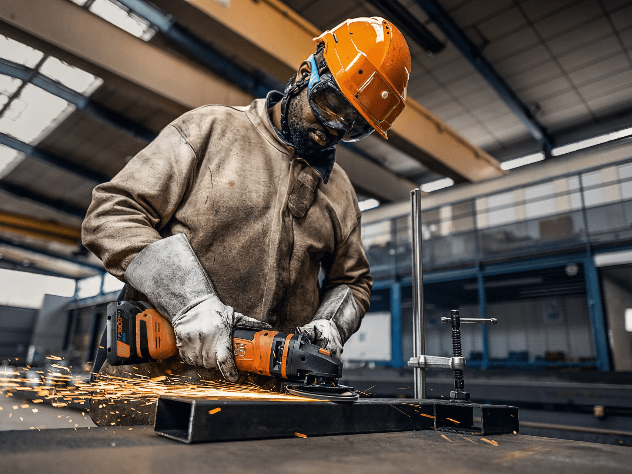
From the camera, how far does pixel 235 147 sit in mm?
1394

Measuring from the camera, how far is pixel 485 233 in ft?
26.8

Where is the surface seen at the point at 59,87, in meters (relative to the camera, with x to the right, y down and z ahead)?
(-4.24, -2.47, 7.32)

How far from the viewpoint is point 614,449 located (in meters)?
0.96

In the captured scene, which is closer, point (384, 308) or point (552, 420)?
point (552, 420)

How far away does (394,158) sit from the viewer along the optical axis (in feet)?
33.2

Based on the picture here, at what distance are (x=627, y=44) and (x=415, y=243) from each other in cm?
700

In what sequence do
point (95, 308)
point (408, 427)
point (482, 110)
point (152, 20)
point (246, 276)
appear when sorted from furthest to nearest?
1. point (95, 308)
2. point (482, 110)
3. point (152, 20)
4. point (246, 276)
5. point (408, 427)

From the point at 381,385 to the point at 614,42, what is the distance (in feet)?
19.3

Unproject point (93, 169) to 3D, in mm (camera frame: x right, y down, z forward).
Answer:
(-5198, -1587, 10354)

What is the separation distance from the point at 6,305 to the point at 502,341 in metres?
19.8

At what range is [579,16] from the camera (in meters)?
5.92

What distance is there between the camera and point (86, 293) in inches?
743

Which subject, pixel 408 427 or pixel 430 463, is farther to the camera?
pixel 408 427

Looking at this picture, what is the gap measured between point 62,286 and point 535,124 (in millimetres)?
19070

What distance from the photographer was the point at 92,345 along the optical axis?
41.8ft

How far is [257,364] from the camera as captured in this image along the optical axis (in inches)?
43.6

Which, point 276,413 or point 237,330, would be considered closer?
point 276,413

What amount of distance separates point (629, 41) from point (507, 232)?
3307mm

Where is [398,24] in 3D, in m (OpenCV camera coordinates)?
(1.00, -2.60, 5.44)

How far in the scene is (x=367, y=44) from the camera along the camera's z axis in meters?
1.43

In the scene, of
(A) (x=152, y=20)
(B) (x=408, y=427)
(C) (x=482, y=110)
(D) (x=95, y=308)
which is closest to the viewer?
(B) (x=408, y=427)

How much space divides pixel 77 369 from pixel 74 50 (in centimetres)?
818
